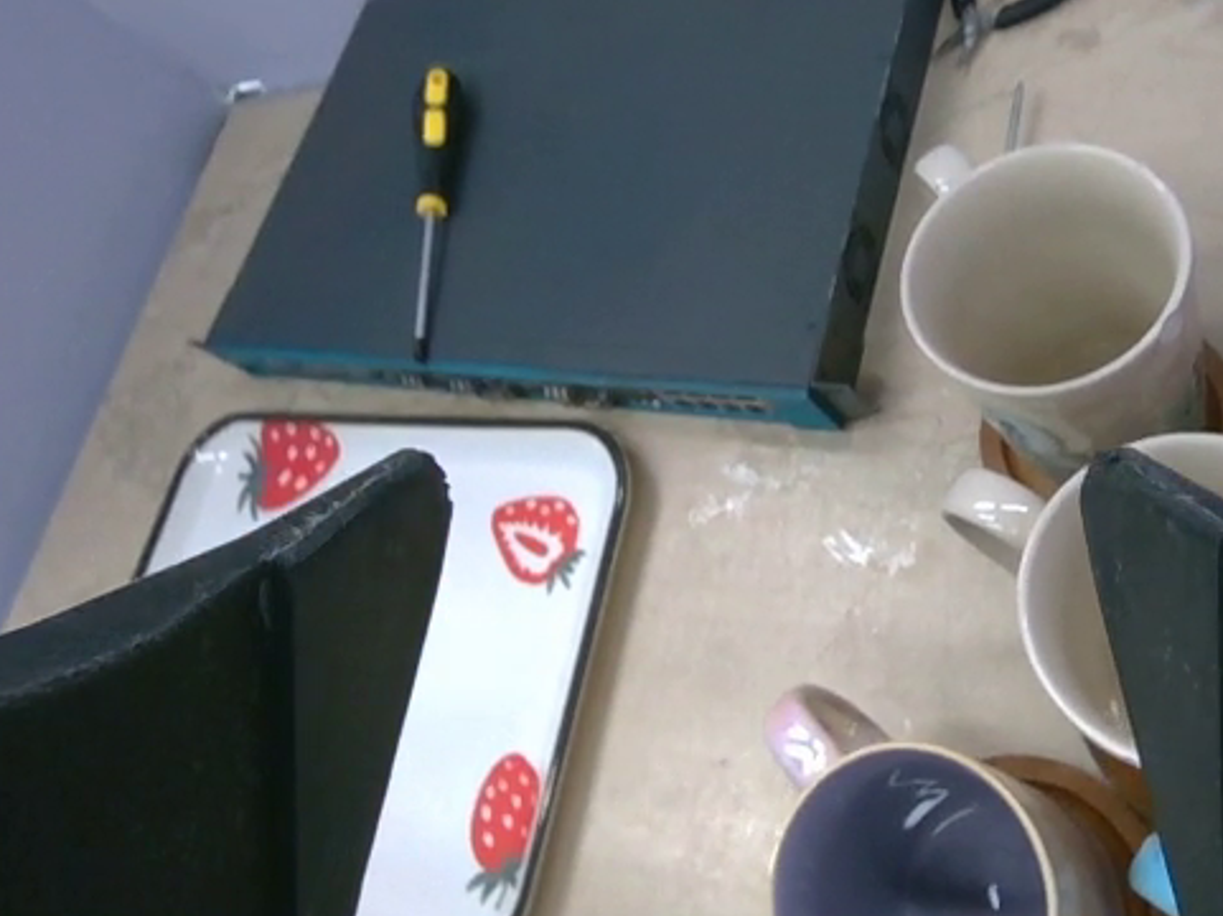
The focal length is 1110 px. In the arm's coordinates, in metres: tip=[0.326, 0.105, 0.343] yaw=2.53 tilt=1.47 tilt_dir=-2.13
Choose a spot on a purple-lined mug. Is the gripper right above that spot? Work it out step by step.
Purple-lined mug: at (931, 858)
Going straight down, the gripper lands at: (1167, 829)
Gap right in the picture: about -0.084 m
Gap up in the picture: about -0.007 m
Picture right, in the arm's axes = (cos(yaw), sin(yaw)) = (cos(2.53), sin(2.53)) = (-0.819, 0.574)
Picture up, in the arm's axes = (-sin(yaw), cos(yaw)) = (-0.574, -0.819)
Move = gap right * picture right + gap up * picture up = -0.084 * (-0.819, 0.574) + (-0.007) * (-0.574, -0.819) = (0.073, -0.042) m
Goal = tip + move = (0.326, 0.105) + (0.073, -0.042) = (0.399, 0.063) m
Length of the move = sqrt(0.073^2 + (-0.042)^2) = 0.084 m
Lined up (within 0.02 m)? 0.084 >= 0.02, so no
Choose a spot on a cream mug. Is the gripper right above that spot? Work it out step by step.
Cream mug: at (1051, 260)
Going straight down, the gripper lands at: (1167, 829)
Gap right in the picture: about 0.009 m (measured in the arm's xy plane; from this camera angle, the point appears left of the landing spot)
Gap up in the picture: about 0.180 m
Picture right, in the arm's axes = (cos(yaw), sin(yaw)) = (cos(2.53), sin(2.53)) = (-0.819, 0.574)
Picture up, in the arm's axes = (-sin(yaw), cos(yaw)) = (-0.574, -0.819)
Move = gap right * picture right + gap up * picture up = 0.009 * (-0.819, 0.574) + 0.180 * (-0.574, -0.819) = (-0.111, -0.142) m
Goal = tip + move = (0.326, 0.105) + (-0.111, -0.142) = (0.215, -0.037) m
Length of the move = sqrt((-0.111)^2 + (-0.142)^2) = 0.180 m
Lined up (within 0.02 m)? 0.180 >= 0.02, so no
